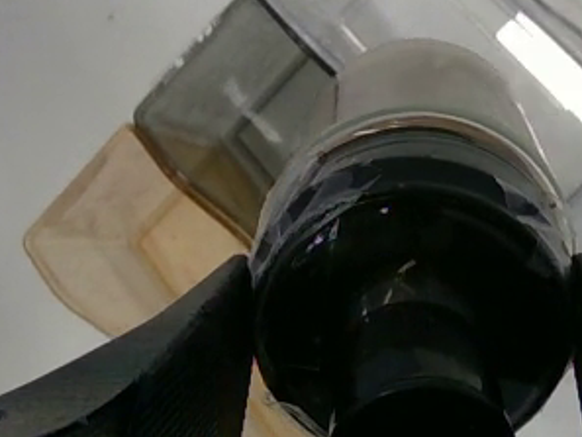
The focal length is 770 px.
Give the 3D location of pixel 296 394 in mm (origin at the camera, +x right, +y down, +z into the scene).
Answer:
(1, 28, 129)

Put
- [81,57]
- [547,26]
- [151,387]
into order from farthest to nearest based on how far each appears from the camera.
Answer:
[81,57] > [547,26] > [151,387]

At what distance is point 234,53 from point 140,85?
3.67 inches

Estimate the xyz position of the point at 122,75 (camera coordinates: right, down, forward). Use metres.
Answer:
(-0.089, -0.077, 0.429)

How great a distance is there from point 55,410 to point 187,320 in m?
0.033

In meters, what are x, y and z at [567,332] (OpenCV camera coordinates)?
(0.044, 0.018, 0.119)

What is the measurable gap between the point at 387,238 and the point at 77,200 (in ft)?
0.917

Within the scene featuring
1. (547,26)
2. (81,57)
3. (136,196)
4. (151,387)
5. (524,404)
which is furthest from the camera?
(81,57)

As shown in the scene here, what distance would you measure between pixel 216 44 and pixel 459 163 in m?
0.229

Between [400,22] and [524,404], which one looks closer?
[524,404]

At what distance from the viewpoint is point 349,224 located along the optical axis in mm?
117

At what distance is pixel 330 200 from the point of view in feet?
0.400

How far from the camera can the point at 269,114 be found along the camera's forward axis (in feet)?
1.271

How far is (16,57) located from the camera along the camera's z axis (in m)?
0.464

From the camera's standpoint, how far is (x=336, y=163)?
0.131 meters

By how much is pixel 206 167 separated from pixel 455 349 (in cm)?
26.4

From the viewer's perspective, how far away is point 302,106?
37.8 cm

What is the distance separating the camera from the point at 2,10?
47.0 cm

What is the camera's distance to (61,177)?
44.7 cm

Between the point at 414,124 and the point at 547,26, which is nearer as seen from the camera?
the point at 414,124

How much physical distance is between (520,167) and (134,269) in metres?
0.313

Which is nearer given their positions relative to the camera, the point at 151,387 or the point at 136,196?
the point at 151,387

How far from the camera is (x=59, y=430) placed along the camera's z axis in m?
0.073
